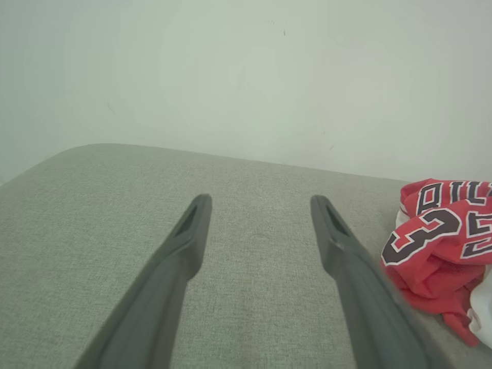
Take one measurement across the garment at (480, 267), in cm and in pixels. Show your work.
Real size ≈ 15.1 cm
Edges: (477, 343), (485, 182)
Size in pixels = √((485 - 477)² + (343 - 182)²) = 161 px
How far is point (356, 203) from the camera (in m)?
0.378
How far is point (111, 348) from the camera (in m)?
0.052
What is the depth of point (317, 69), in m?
0.579
